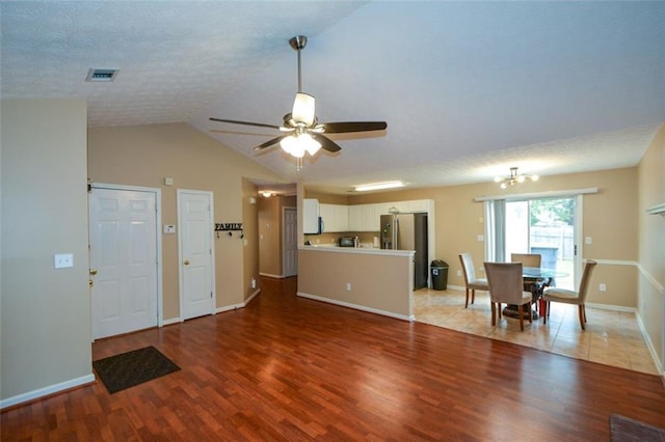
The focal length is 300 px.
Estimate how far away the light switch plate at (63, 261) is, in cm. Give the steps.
Edge pixels: (53, 260), (73, 260)
Real size ≈ 18.5 cm
Apparent size = 73 - 53 = 20 px
Distance from the camera = focal length · real size / apparent size = 300 · 18.5 / 20 = 277.5 cm
